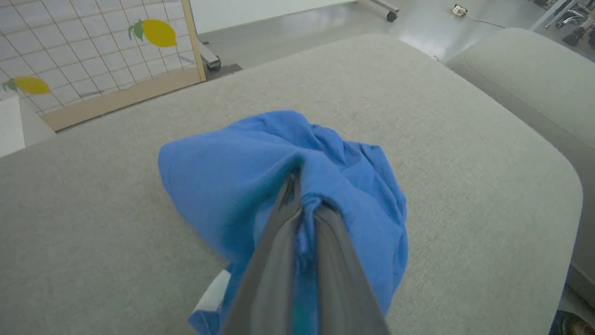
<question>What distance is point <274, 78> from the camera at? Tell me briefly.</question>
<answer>331mm, roughly.</answer>
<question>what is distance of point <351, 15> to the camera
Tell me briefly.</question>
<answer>Somewhere near 1293mm.</answer>
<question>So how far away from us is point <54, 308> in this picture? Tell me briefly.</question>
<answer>143mm from the camera.</answer>
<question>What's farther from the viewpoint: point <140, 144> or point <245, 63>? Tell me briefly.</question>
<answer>I think point <245, 63>.</answer>
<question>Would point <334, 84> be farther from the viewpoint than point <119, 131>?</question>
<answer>Yes</answer>
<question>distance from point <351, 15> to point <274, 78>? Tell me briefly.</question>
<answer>Looks like 1245mm.</answer>
